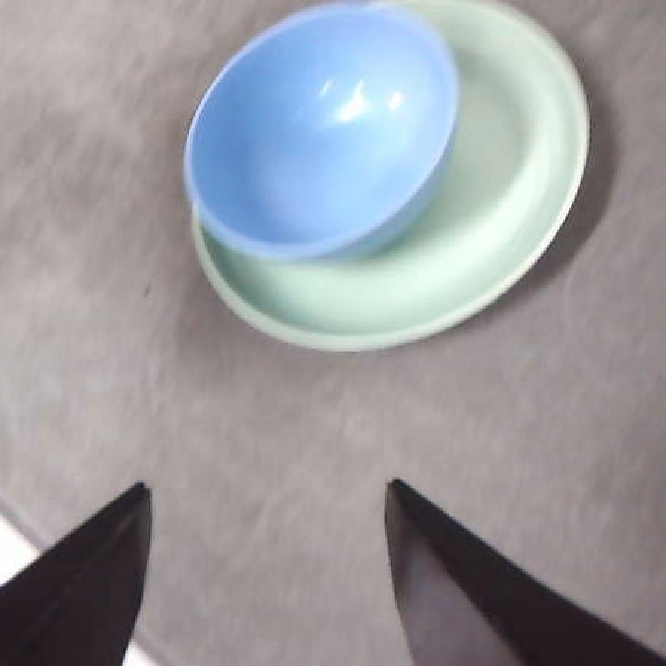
Which way is the green plate at (498,210) from the hand, and how far along each of the hand's axes?
Right by 112 mm, then up by 15 mm, then forward by 220 mm
teleop check: sideways distance from claw to the blue bowl at (323,128)?
Right by 33 mm
Per the end effector's camera, does it need to go up or down to point at the blue bowl at (323,128)?
Up
In the approach direction, what's the distance between the fingertips and the blue bowl at (323,128)?
About 291 mm
